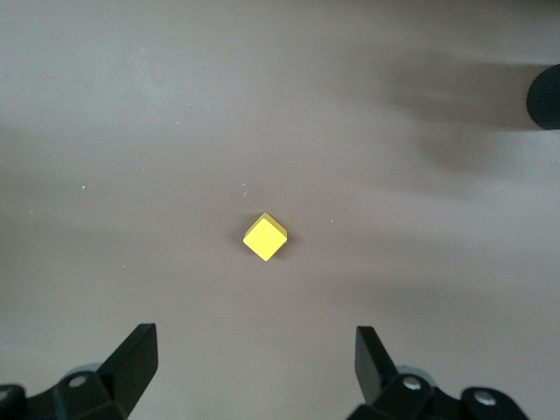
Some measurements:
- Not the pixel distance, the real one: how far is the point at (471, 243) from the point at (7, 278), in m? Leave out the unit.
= 0.798
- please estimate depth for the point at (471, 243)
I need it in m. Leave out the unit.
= 0.558
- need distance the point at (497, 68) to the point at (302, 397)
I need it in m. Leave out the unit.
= 0.639
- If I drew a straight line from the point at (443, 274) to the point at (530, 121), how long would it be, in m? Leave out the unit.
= 0.276
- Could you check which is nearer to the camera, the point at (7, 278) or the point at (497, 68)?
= point at (497, 68)
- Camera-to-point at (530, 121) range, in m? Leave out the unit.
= 0.521
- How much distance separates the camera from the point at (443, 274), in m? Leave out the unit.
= 0.569
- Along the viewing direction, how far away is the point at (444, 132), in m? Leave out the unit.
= 0.526
